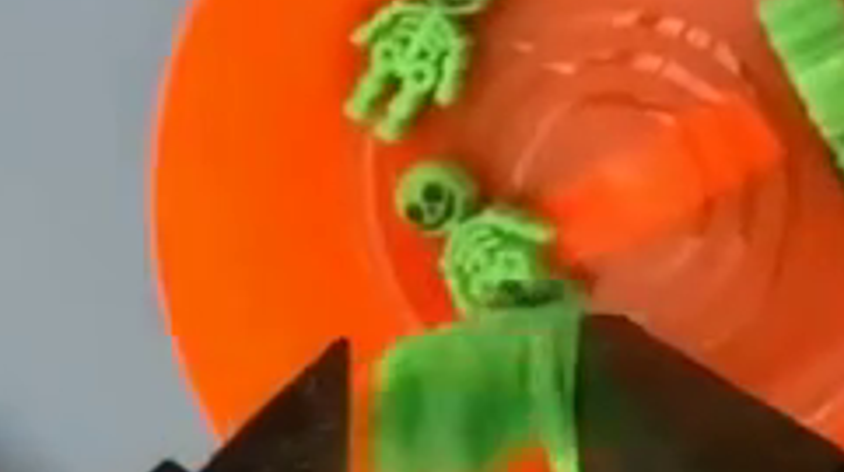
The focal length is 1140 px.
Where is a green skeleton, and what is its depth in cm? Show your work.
Location: (414, 40)
Edge pixels: (391, 4), (465, 73)
Span in pixels = √((465 - 391)² + (73 - 4)²) = 101 px
True span ≈ 1.6 cm
Distance from the camera = focal length × true span / span in pixels = 1140 × 1.6 / 101 = 18.1 cm
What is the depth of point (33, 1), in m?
0.228
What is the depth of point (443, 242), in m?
0.186
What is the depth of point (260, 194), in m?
0.178
